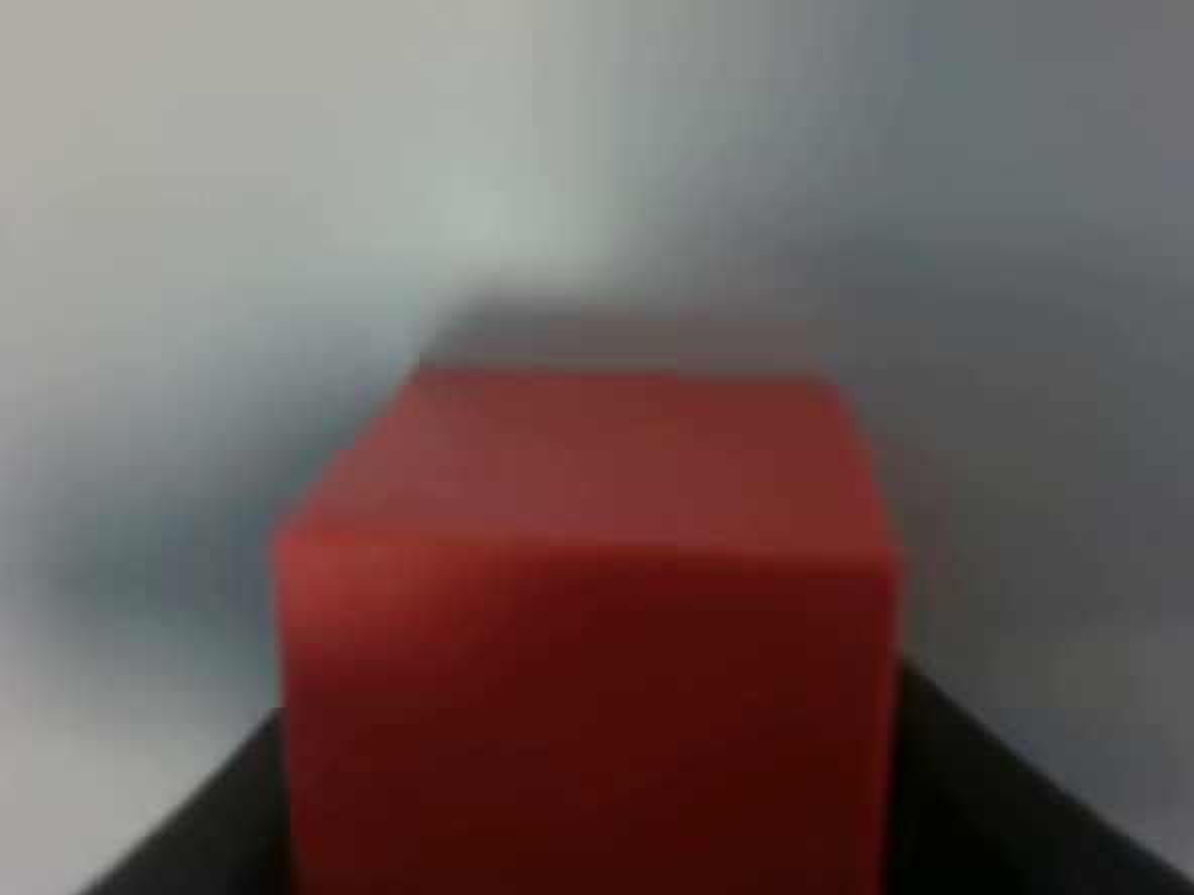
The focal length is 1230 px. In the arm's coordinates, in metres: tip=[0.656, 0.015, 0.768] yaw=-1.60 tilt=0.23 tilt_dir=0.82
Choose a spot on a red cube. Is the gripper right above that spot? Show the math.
Red cube: at (589, 619)
Spot straight below the gripper: (592, 668)
Offset right in the picture ≈ 0.004 m
Offset up in the picture ≈ 0.025 m
Picture right, in the arm's axes = (cos(yaw), sin(yaw)) = (cos(-1.60), sin(-1.60)) = (-0.029, -1.000)
Picture up, in the arm's axes = (-sin(yaw), cos(yaw)) = (1.000, -0.029)
Move = offset right × picture right + offset up × picture up = 0.004 × (-0.029, -1.000) + 0.025 × (1.000, -0.029) = (0.025, -0.005) m
New position = tip + move = (0.656, 0.015) + (0.025, -0.005) = (0.681, 0.010) m
Length of the move = √(0.025² + (-0.005)²) = 0.025 m
Lined up (within 0.02 m)? 0.025 ≥ 0.02, so no
